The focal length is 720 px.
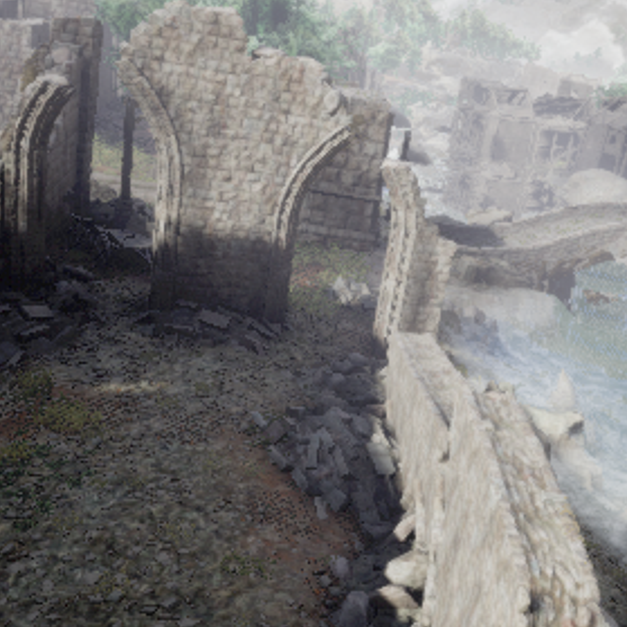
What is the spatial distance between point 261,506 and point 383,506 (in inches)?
82.9

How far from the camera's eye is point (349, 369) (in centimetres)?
1749

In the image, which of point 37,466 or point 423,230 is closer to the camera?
point 37,466

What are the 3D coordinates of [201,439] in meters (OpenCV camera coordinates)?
(-1.90, 2.25, 13.76)

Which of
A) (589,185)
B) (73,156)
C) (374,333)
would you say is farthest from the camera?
(589,185)

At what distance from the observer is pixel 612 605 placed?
11.9 metres

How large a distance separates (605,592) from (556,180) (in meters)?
67.8

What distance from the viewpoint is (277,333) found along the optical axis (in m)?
19.4

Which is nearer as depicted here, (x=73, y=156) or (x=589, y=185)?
(x=73, y=156)

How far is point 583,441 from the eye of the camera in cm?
1892

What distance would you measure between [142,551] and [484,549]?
16.9 feet

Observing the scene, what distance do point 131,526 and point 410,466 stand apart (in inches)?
177

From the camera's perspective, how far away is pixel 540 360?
87.8 feet

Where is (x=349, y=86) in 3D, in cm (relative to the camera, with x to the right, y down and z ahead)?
(189, -1100, 3450)

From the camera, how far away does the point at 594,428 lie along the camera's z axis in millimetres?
20441

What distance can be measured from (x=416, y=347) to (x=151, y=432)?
5.46 meters

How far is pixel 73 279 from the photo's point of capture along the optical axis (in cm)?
2125

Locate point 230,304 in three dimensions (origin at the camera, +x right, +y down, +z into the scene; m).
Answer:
(-2.01, -0.27, 19.51)

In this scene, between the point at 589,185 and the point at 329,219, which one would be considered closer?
the point at 329,219

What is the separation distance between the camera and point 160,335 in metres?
18.1

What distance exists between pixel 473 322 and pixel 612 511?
11139mm

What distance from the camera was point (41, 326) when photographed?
17.2 m

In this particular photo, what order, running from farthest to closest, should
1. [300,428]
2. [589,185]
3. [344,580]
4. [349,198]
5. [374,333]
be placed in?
[589,185]
[349,198]
[374,333]
[300,428]
[344,580]
